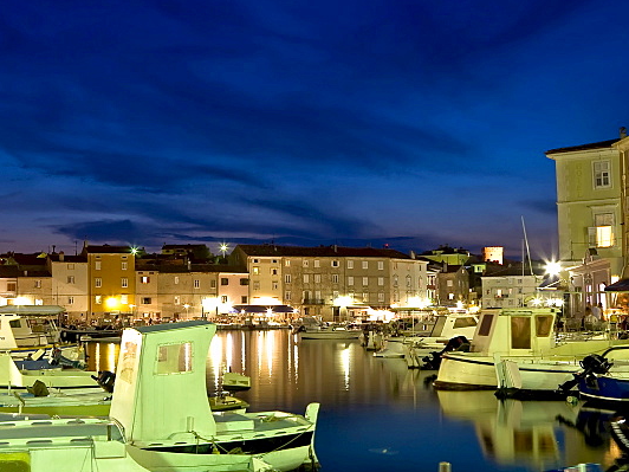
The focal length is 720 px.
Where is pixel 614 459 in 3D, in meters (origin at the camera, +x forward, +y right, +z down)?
(19.73, 7.92, 5.98)

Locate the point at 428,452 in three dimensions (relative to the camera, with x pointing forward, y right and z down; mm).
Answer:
(20428, 3179, 6128)

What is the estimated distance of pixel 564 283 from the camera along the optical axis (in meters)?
53.1

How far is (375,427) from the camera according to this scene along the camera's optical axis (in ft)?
80.0

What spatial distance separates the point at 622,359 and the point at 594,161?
23194 millimetres

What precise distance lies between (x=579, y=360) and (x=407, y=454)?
42.7 ft

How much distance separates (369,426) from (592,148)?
32852mm

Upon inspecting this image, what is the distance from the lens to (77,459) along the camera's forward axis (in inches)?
387

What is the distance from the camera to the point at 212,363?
49.1m

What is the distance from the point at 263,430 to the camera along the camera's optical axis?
14.4 metres

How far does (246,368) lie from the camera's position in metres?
45.1

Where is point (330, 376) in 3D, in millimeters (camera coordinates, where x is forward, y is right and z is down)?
(40042, 826, 7890)

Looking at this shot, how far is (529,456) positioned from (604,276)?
107 ft

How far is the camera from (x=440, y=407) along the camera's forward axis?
93.9 feet

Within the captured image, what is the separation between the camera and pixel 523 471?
59.6 ft

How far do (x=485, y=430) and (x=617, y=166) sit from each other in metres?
31.2

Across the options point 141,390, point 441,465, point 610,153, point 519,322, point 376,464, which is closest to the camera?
point 441,465

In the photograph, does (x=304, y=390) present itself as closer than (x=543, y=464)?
No

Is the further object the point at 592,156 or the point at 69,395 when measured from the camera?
the point at 592,156

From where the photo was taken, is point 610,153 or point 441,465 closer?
point 441,465

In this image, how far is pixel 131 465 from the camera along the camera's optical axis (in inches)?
395

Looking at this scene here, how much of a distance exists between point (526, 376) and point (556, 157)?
2520cm

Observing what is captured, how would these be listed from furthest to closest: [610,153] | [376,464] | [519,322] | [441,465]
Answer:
1. [610,153]
2. [519,322]
3. [376,464]
4. [441,465]
